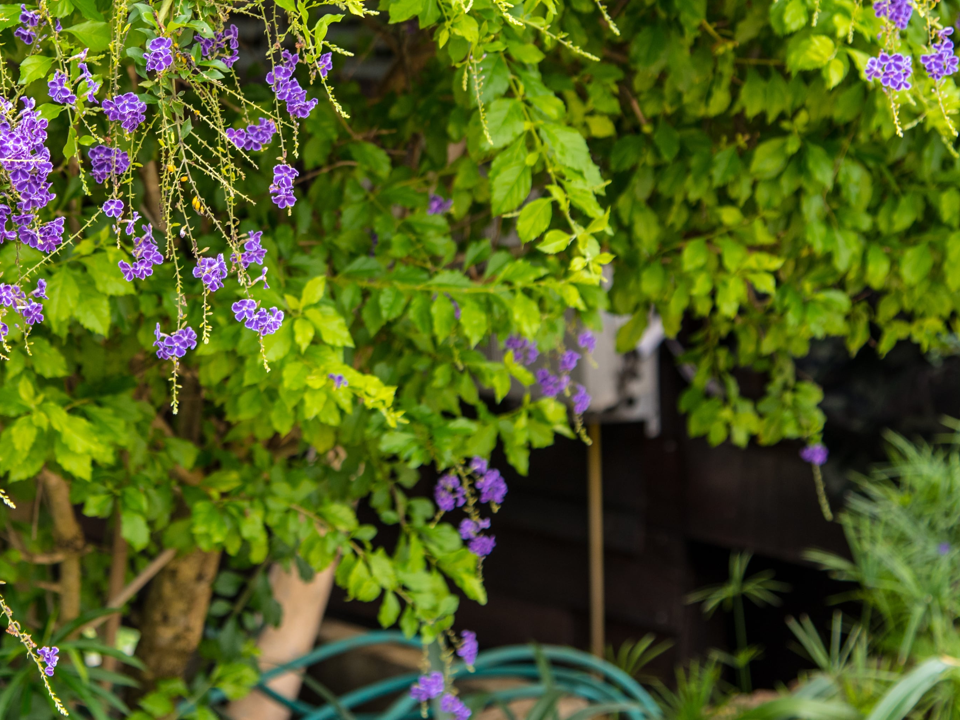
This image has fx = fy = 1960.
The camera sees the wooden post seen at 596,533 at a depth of 2.50 m.
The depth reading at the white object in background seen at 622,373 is 2.37 m.
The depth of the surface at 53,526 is 1.86 m.
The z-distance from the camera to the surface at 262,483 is 1.76 m.
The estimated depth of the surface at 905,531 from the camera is 2.30 m.
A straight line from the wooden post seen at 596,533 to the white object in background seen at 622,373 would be 0.26 m long.
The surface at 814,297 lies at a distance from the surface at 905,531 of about 0.64 m.
